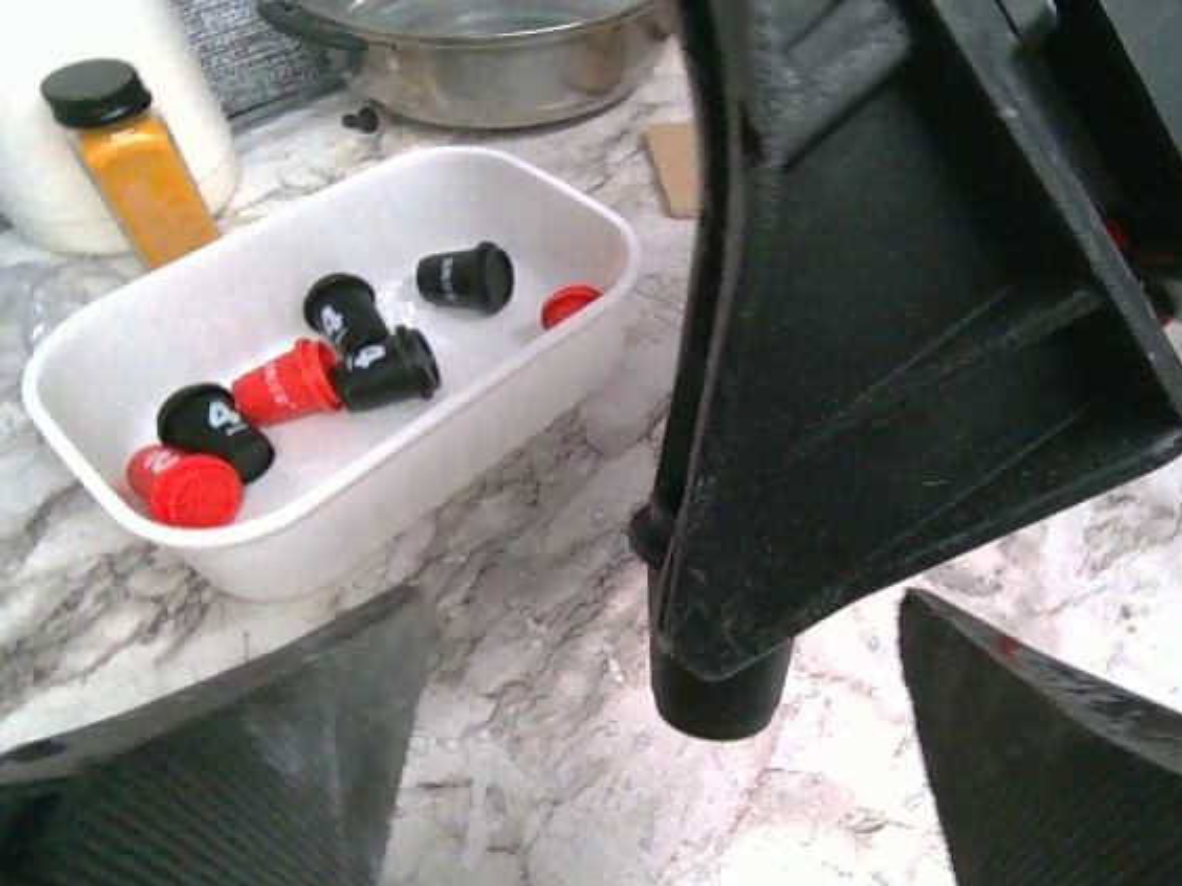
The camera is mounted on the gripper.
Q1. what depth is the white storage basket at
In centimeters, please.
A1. About 30.1 cm

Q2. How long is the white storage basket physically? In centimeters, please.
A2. About 24.6 cm

